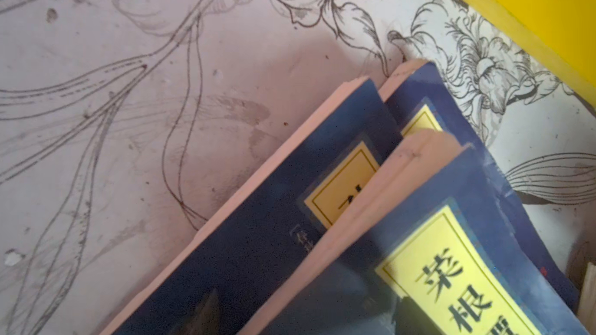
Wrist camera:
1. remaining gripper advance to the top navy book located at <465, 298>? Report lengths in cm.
Approx. 1.2 cm.
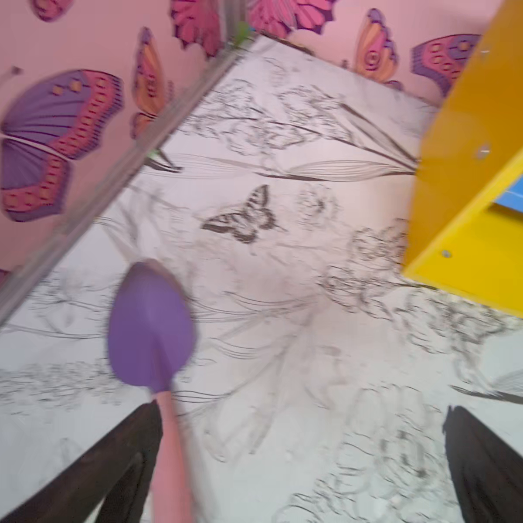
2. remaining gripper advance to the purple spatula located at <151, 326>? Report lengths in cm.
Approx. 14.8 cm.
